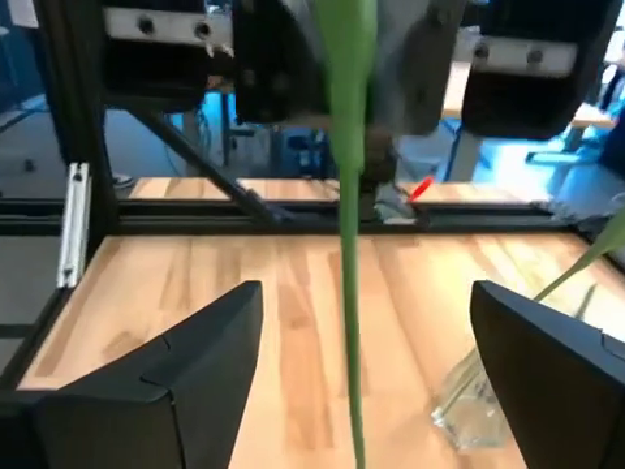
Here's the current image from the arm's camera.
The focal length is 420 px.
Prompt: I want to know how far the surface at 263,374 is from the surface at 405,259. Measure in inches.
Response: 10.6 inches.

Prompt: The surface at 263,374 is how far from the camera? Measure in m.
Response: 0.411 metres.

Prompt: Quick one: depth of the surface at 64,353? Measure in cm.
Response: 42.1 centimetres.

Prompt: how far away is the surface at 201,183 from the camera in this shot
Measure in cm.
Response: 73.0 centimetres.

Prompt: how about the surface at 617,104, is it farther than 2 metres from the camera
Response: Yes.

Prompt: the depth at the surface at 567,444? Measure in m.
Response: 0.070 metres.

